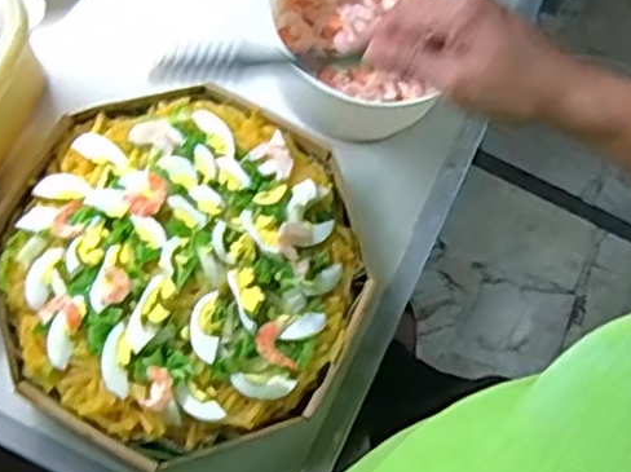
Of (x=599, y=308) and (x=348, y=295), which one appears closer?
(x=348, y=295)

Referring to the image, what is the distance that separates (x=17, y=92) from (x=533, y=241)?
99.7cm

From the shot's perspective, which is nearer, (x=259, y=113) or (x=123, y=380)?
(x=123, y=380)

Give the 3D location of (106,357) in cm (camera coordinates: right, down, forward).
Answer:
(-13.7, 7.9, 51.2)

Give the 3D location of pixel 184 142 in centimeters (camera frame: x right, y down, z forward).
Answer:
(-9.5, -6.7, 56.0)

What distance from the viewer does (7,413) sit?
0.541m

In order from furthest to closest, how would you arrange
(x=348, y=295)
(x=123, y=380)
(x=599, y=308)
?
(x=599, y=308), (x=348, y=295), (x=123, y=380)

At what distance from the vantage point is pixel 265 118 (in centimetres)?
58.0

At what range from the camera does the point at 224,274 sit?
0.534 meters

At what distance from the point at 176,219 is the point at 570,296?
97.8 centimetres

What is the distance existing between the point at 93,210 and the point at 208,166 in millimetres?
85

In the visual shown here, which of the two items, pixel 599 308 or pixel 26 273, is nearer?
pixel 26 273

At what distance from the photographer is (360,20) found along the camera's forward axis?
0.608 m

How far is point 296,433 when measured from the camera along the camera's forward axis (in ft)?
1.835

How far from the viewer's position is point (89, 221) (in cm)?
53.2

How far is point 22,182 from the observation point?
0.547 m

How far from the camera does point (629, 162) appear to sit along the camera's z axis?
0.407 meters

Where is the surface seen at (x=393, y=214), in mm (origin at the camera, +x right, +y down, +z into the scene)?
(62, -18, 625)

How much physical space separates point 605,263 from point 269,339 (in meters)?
0.986

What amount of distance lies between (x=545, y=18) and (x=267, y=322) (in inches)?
45.24

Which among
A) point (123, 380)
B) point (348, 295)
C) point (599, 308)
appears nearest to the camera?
point (123, 380)

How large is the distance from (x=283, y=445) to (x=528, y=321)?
871 mm

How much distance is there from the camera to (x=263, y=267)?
0.537 meters
